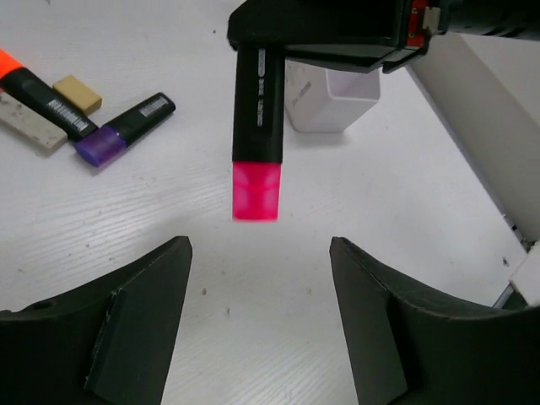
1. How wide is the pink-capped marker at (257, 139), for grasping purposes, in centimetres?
Somewhere near 2.6 centimetres.
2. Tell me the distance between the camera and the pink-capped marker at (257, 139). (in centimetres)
That's 17.4 centimetres.
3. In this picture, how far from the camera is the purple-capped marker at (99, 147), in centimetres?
It's about 27.1 centimetres away.
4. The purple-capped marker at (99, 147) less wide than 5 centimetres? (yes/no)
Yes.
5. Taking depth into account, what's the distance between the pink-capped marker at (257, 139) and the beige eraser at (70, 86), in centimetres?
It's about 21.1 centimetres.
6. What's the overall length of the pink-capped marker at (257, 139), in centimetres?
Approximately 8.9 centimetres.
